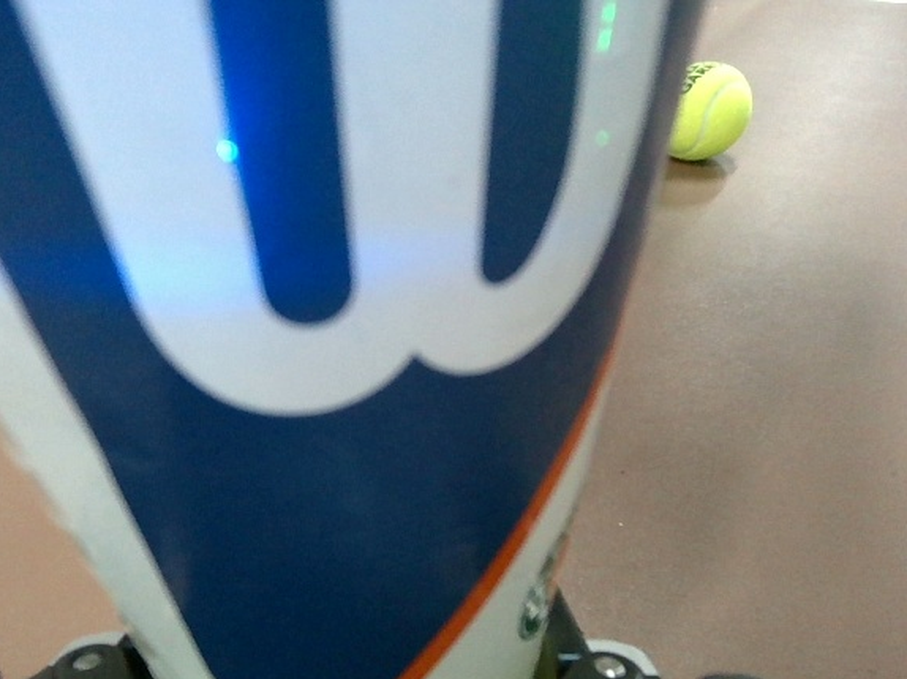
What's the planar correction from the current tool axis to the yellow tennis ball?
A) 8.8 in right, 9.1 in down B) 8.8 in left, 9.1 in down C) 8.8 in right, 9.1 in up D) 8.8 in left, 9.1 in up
C
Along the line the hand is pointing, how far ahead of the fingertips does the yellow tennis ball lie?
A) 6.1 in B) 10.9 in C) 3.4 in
B
